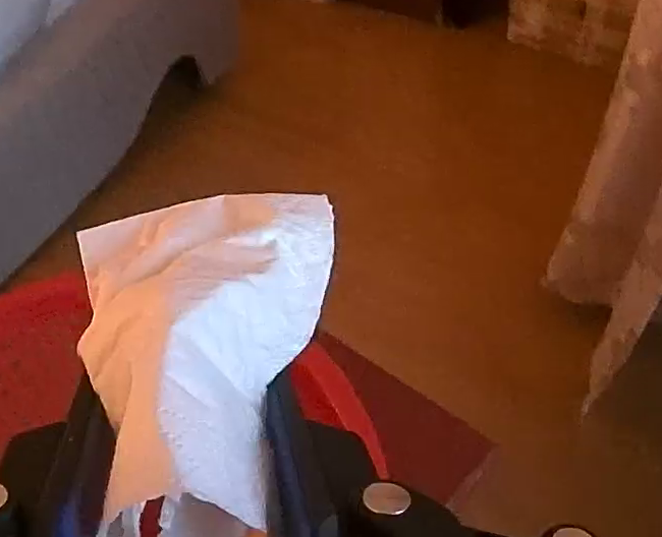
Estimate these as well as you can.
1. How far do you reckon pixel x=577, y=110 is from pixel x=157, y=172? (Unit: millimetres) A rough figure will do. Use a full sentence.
The actual distance between pixel x=577, y=110 and pixel x=157, y=172 is close to 854 mm.
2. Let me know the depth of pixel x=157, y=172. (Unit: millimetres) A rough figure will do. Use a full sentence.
The depth of pixel x=157, y=172 is 1100 mm.
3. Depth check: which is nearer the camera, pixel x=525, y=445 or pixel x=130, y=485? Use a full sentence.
In this photo, of pixel x=525, y=445 and pixel x=130, y=485, the one closer to the camera is pixel x=130, y=485.
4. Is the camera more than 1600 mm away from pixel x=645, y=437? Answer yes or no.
no
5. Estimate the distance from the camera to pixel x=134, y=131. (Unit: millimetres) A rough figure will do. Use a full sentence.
Along the camera's viewing axis, pixel x=134, y=131 is 1079 mm out.
